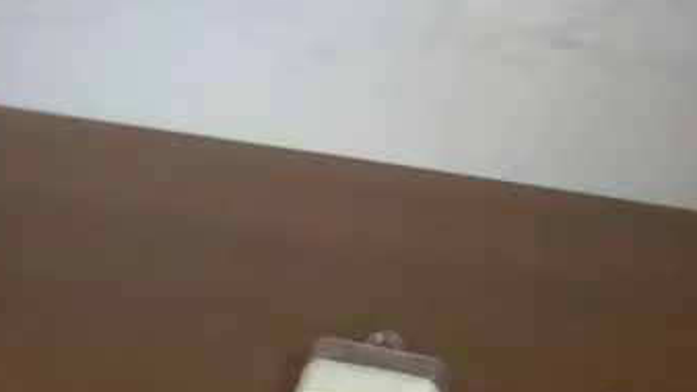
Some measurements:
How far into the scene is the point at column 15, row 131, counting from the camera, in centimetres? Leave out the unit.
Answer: 60.7
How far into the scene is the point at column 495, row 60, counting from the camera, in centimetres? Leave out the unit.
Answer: 58.6
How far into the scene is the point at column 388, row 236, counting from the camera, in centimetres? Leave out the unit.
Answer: 51.5
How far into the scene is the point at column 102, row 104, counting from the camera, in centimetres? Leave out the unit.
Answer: 64.2
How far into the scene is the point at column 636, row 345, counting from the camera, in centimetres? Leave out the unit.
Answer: 42.6
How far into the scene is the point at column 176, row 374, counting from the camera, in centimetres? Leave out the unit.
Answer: 35.3
